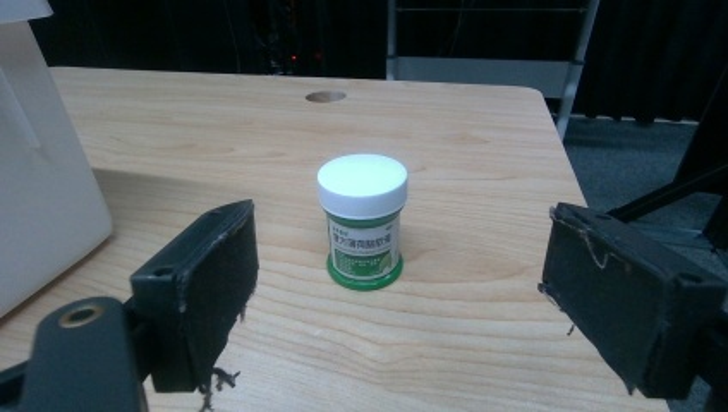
Input: How much is the width of the small jar seen at column 363, row 179?
(a) 0.016 m
(b) 0.032 m
(c) 0.008 m
Output: b
Input: What's the end-to-end length of the small jar seen at column 363, row 179?
(a) 0.111 m
(b) 0.065 m
(c) 0.038 m
Output: b
Input: Depth of the small jar seen at column 363, row 179 from the viewer?
(a) 0.165 m
(b) 0.093 m
Output: a
